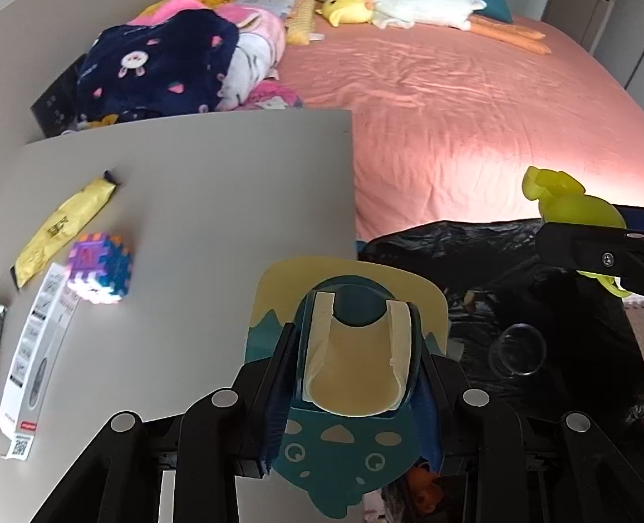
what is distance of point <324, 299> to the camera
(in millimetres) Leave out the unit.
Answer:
96
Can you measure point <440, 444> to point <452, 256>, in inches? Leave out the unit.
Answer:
14.2
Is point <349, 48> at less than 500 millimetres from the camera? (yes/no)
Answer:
No
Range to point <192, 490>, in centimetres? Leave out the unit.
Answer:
5.0
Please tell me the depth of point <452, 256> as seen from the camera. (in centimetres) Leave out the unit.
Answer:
39.7
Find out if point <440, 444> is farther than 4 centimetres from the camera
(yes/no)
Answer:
Yes
